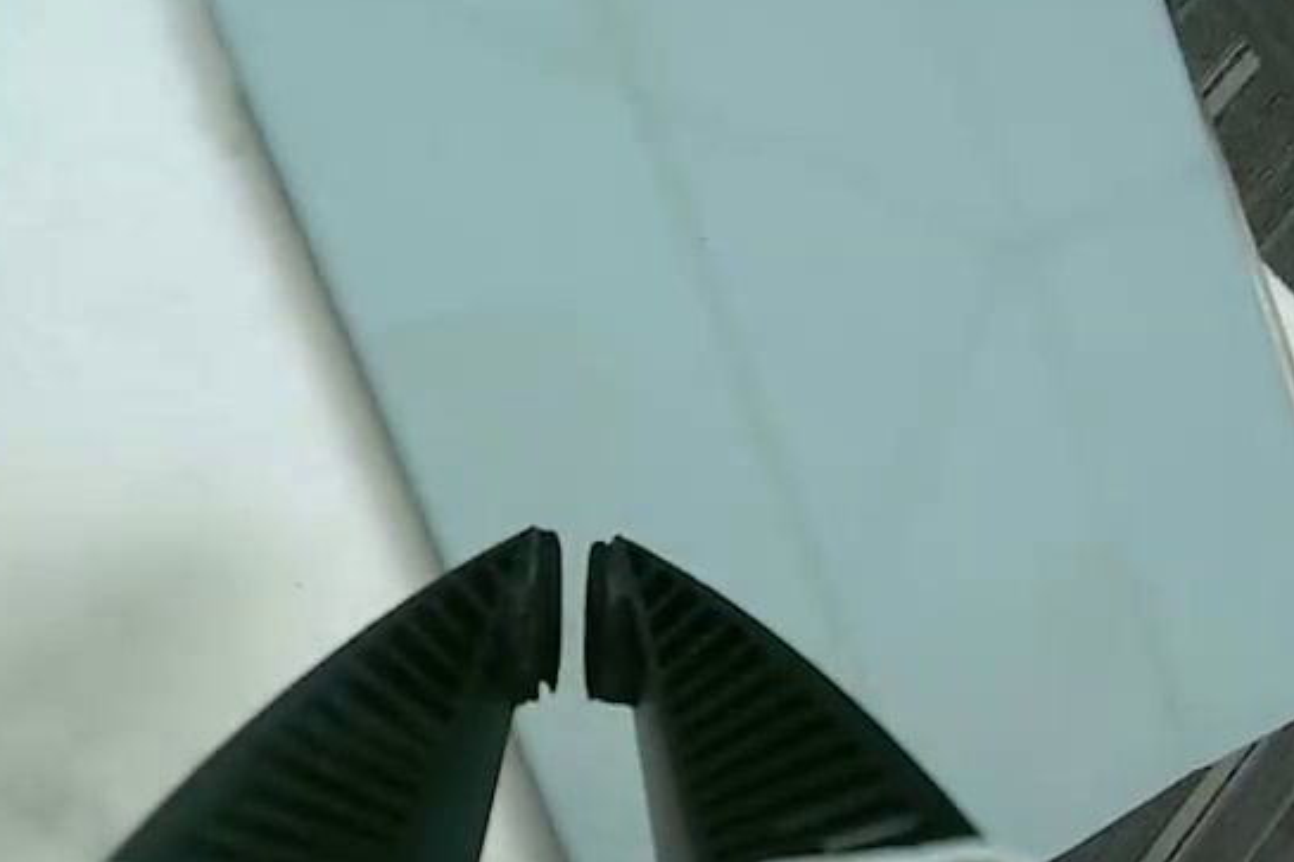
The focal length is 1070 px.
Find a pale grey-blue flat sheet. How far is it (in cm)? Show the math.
Pixel: (806, 333)
Edge pixels: (396, 437), (1213, 142)
Apparent size = √((1213 − 396)² + (437 − 142)²) = 869 px
True size ≈ 18.9 cm
Depth = focal length × true size / apparent size = 1070 × 18.9 / 869 = 23.3 cm
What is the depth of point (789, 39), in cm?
21.8
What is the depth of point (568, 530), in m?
0.21
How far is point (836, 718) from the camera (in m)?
0.10
